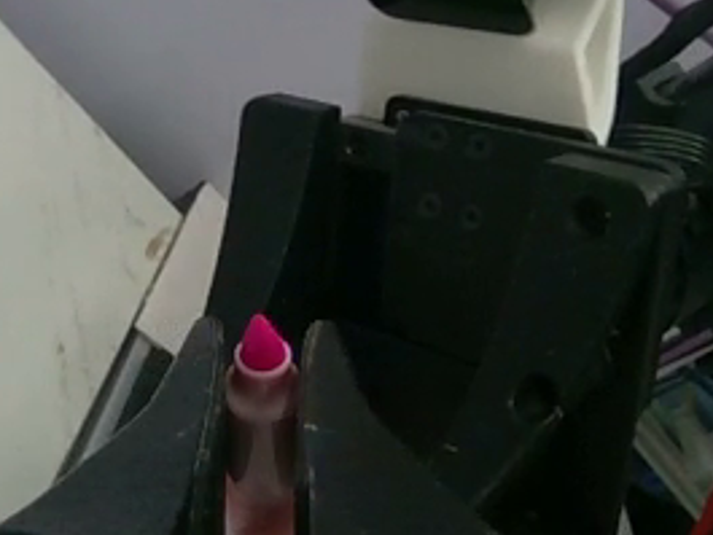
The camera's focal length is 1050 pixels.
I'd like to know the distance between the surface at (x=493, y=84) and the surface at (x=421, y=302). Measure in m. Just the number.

0.048

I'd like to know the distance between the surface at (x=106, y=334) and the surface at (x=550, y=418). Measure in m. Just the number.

0.462

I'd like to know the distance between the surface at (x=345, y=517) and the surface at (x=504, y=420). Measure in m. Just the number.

0.110

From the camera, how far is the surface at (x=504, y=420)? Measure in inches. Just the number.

7.4

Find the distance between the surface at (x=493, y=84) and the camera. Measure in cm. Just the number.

22.1

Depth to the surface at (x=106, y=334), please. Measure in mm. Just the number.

612

